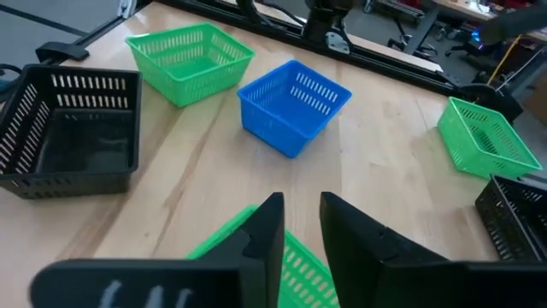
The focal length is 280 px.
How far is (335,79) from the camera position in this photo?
56.1 centimetres

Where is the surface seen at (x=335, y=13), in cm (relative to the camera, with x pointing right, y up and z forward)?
(12.6, 30.0, 57.8)

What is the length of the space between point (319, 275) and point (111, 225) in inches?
7.49

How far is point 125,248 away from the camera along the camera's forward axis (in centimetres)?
24.2

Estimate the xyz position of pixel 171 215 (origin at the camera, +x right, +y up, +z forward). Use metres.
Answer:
(-0.103, -0.058, 0.274)

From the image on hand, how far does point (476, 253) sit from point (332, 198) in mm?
355

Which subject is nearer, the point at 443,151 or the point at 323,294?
the point at 323,294

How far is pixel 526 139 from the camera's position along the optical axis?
256.9 centimetres

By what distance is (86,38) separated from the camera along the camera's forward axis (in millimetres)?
439

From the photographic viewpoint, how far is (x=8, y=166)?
233 mm

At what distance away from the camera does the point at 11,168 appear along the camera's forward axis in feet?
0.779

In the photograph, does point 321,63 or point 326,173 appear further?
point 321,63

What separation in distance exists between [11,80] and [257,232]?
16.67 inches

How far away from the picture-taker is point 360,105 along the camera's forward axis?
515 mm

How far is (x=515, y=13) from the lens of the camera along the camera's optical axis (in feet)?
0.722

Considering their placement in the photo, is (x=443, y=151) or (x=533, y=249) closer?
(x=533, y=249)

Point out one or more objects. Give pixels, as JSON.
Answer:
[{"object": "black basket", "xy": [517, 214]}]

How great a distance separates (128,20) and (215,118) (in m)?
0.303
